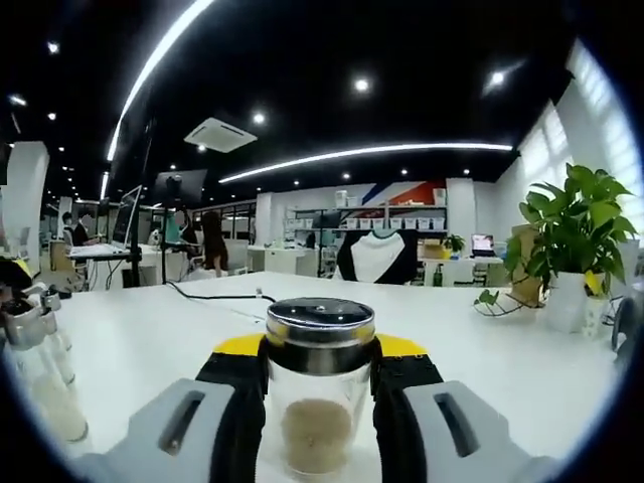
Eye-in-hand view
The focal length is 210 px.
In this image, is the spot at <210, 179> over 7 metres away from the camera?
No
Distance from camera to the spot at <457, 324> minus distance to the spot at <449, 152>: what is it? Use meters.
-3.21 metres
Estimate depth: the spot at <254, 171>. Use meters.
4.60 metres
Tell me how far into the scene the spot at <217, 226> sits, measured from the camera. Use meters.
2.12 metres
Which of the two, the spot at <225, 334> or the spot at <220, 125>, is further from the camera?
The spot at <220, 125>
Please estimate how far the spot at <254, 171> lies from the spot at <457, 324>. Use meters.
4.95 metres
